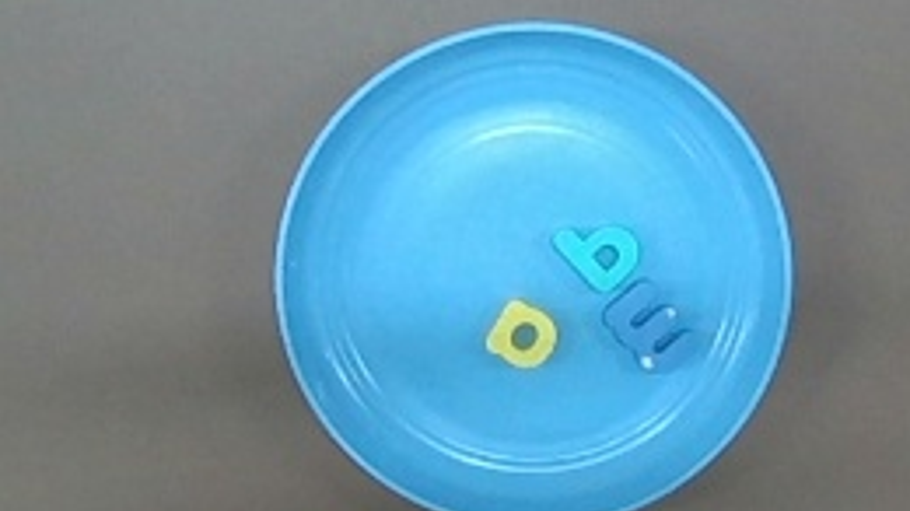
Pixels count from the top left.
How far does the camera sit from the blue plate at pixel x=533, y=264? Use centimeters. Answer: 54.1 cm
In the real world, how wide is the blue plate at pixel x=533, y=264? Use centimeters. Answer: 19.7 cm
